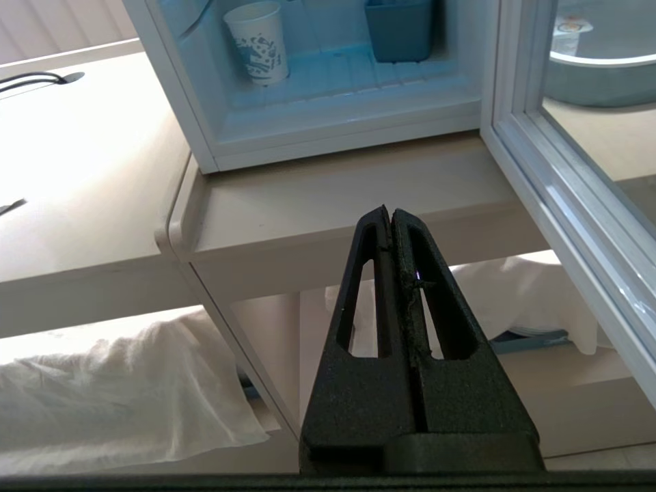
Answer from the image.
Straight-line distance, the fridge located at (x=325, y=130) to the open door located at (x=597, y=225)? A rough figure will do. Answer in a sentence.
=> I get 0.31 m.
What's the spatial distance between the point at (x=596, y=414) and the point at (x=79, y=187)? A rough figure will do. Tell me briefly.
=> About 1.02 m.
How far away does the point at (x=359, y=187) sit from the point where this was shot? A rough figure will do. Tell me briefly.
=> Approximately 0.51 m.
